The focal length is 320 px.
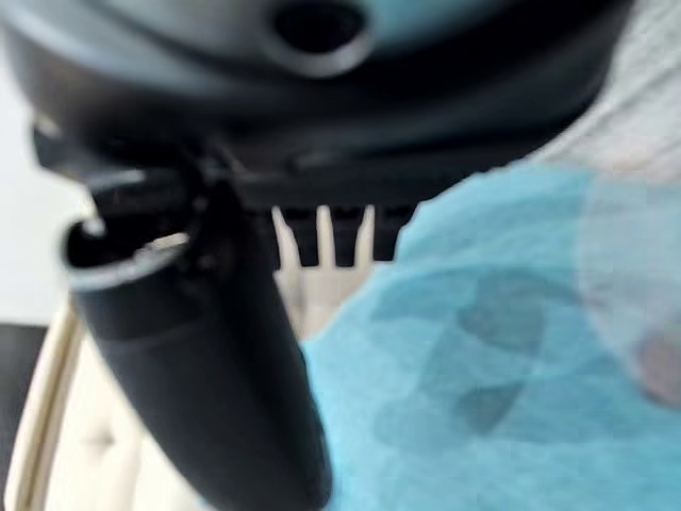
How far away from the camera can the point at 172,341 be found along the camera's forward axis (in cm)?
6.6

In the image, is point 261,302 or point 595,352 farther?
point 595,352

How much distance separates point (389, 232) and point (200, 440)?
0.104 meters

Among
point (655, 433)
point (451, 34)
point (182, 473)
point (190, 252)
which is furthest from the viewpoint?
point (655, 433)

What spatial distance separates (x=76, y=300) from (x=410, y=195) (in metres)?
0.071

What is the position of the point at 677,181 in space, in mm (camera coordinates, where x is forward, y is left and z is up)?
(237, -253, 64)

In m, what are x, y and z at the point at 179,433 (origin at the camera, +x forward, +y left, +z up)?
(0.076, 0.038, -0.040)

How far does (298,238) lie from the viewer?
0.149 metres

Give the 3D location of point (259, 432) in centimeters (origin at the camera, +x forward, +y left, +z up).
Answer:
(8.2, 2.1, -4.2)

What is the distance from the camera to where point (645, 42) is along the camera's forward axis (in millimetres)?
268

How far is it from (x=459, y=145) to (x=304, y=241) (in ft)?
0.337

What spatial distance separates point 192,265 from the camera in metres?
0.064

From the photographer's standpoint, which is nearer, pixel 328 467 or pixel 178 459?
pixel 178 459

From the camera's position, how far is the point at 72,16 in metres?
0.041

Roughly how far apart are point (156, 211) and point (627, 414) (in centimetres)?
23.8

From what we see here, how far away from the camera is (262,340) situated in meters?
0.078

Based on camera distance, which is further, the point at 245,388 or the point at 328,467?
the point at 328,467

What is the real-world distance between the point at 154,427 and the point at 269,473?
0.111 ft

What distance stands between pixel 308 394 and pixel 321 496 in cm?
4.1

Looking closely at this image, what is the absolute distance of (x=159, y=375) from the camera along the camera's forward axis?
69mm

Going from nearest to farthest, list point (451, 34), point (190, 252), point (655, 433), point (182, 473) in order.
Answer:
point (451, 34) < point (190, 252) < point (182, 473) < point (655, 433)

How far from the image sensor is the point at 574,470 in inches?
6.85

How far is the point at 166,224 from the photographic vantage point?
0.214 ft
